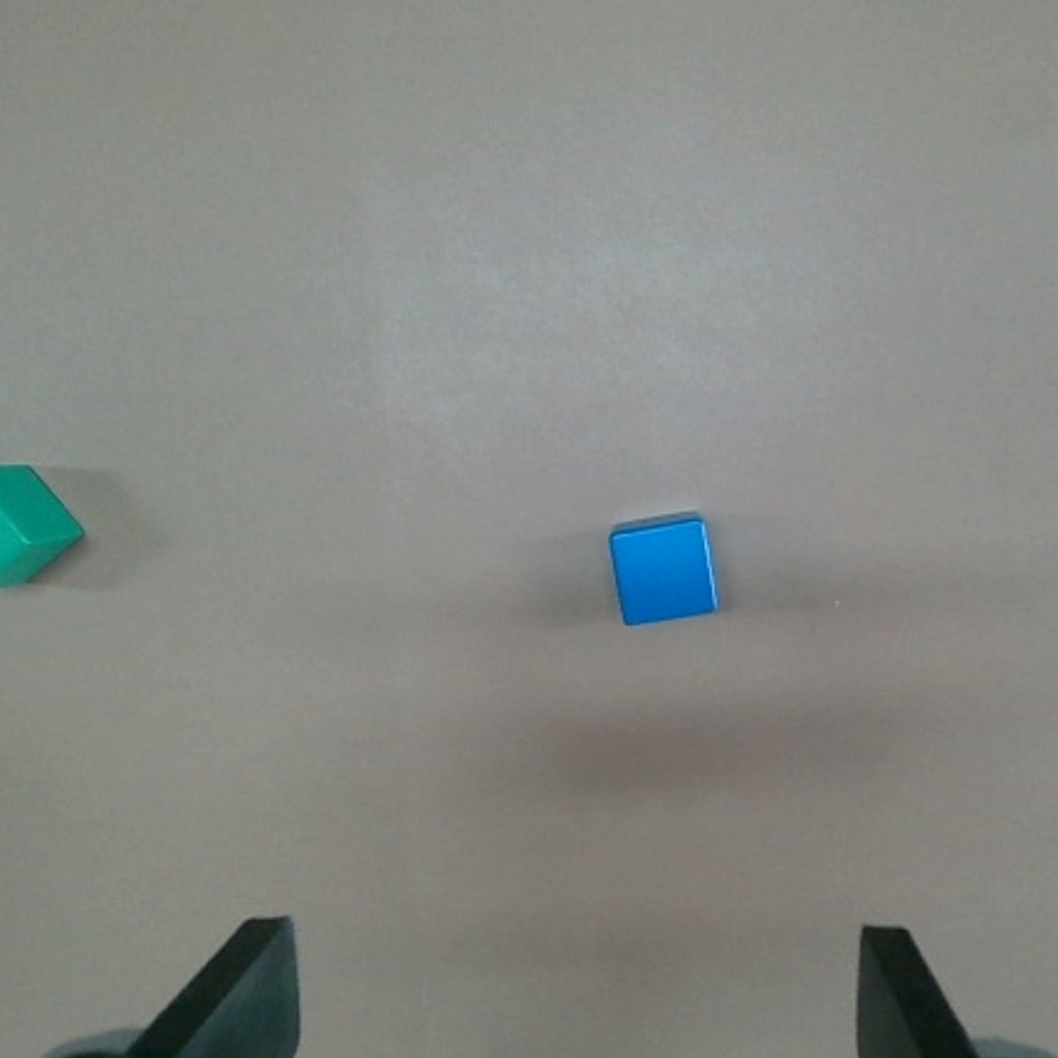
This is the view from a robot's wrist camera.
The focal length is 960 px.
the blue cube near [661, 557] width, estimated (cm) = 4.8
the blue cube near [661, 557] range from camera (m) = 0.491
